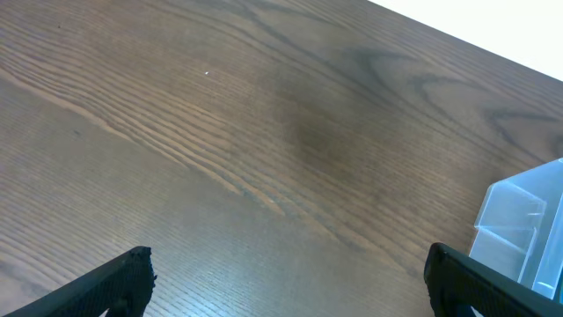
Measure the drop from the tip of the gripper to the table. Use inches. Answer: 10.1
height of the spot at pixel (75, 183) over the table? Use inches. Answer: 0.0
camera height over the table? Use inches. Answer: 14.1
